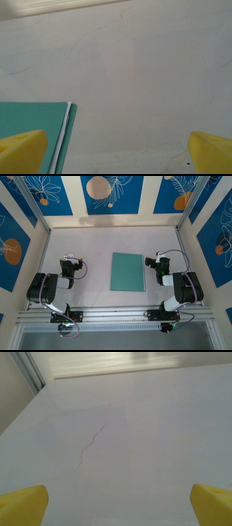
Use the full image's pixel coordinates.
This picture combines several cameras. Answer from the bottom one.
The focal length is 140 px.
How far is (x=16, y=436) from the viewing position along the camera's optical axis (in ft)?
0.898

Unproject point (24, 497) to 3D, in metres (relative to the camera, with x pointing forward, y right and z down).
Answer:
(0.075, -0.049, 0.031)

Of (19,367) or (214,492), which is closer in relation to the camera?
(214,492)

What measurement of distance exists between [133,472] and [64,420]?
184 millimetres

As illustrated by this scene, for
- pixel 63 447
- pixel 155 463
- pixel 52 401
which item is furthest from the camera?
pixel 52 401

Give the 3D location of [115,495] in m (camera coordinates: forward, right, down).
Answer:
(0.167, 0.000, 0.067)

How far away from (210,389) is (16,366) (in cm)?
48.9

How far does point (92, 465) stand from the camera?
20.1cm

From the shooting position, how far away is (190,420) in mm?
237

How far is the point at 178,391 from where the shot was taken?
0.995 ft

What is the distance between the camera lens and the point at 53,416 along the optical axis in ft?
0.989

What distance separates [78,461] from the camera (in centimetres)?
21.0

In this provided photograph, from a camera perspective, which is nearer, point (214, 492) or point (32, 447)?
point (214, 492)

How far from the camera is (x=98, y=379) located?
0.398 m

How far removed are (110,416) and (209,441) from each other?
0.552 ft

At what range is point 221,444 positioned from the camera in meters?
0.195

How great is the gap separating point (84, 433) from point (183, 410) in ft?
0.600
